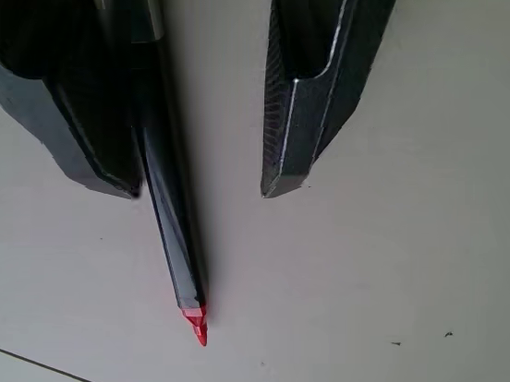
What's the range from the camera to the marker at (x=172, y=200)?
The marker at (x=172, y=200) sits about 10.2 cm away.

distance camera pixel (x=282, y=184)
The depth is 8.3 cm.

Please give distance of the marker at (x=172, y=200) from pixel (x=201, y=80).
I'd say 3.3 cm.

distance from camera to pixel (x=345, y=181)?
10.3 cm from the camera.

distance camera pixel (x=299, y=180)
Roughly 8.3 cm.

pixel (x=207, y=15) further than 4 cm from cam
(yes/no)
yes

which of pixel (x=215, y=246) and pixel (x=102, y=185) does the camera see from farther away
I think pixel (x=215, y=246).

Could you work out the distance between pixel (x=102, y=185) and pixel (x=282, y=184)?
Roughly 4.0 cm.

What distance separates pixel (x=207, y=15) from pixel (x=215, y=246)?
Approximately 6.8 cm.

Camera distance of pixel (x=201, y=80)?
Somewhere near 9.2 cm.

